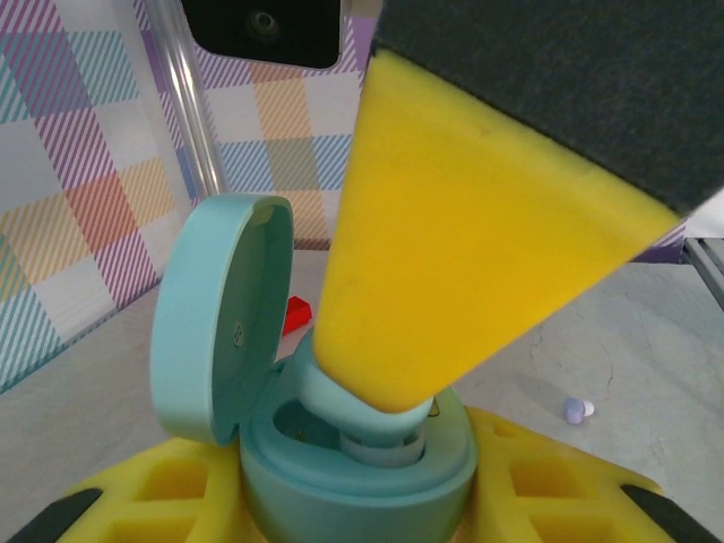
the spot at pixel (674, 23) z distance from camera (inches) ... 1.5
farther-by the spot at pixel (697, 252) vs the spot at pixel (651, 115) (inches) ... 20.3
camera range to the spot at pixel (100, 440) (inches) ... 15.4
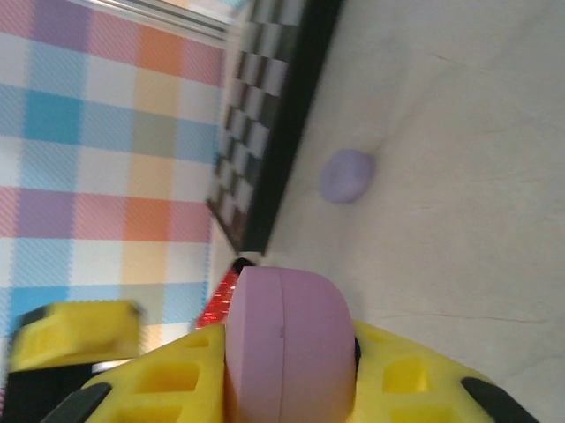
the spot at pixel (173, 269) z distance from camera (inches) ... 28.8
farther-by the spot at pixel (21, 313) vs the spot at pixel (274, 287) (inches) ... 20.9
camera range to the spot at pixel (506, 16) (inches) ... 8.8
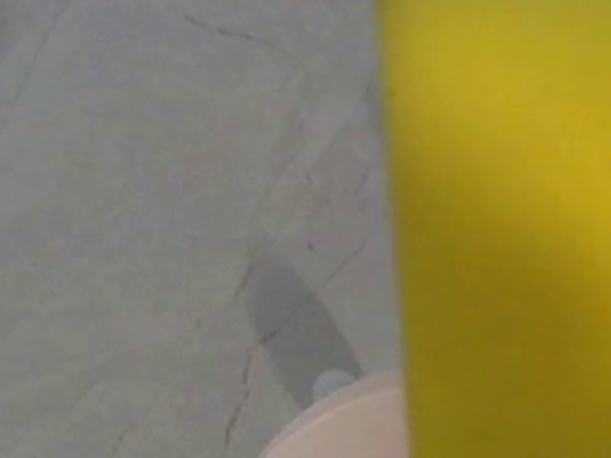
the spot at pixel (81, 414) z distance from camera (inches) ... 10.0
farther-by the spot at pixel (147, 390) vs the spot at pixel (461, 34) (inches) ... 8.8
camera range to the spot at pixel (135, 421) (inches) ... 9.9
